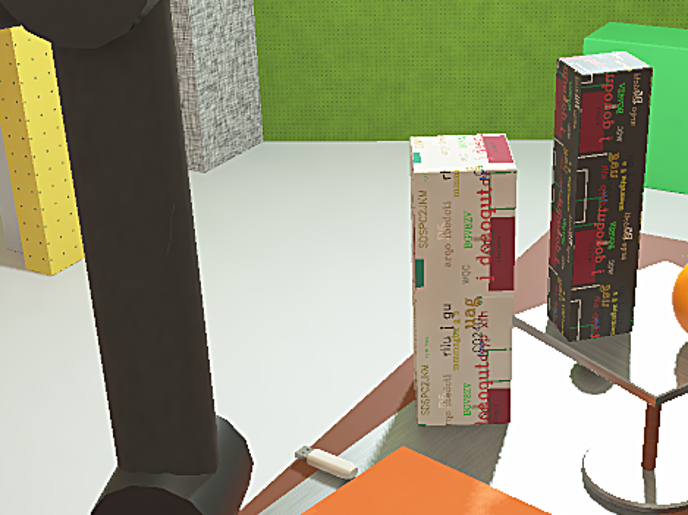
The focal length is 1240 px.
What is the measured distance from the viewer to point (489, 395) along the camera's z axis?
93.7cm

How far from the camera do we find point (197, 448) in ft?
1.90

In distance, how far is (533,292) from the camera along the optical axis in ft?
3.78

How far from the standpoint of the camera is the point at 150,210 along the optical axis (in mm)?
523

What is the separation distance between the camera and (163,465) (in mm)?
575

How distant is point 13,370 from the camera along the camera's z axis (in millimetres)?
2678
